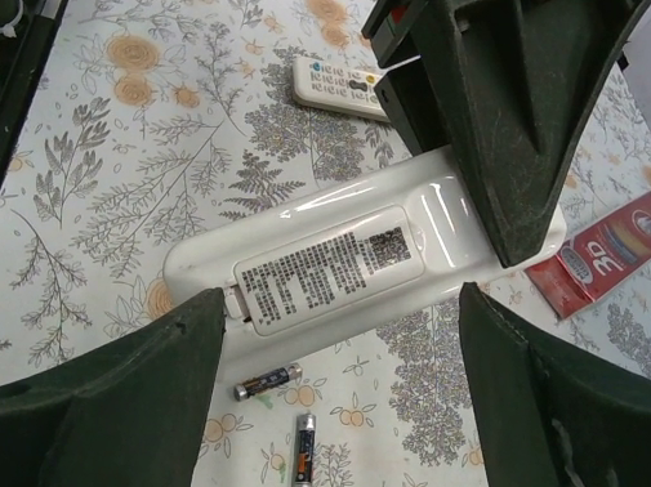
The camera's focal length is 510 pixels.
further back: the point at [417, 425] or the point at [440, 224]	the point at [417, 425]
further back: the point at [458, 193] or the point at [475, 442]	the point at [475, 442]
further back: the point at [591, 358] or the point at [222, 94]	the point at [222, 94]
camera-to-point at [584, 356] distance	9.3 cm
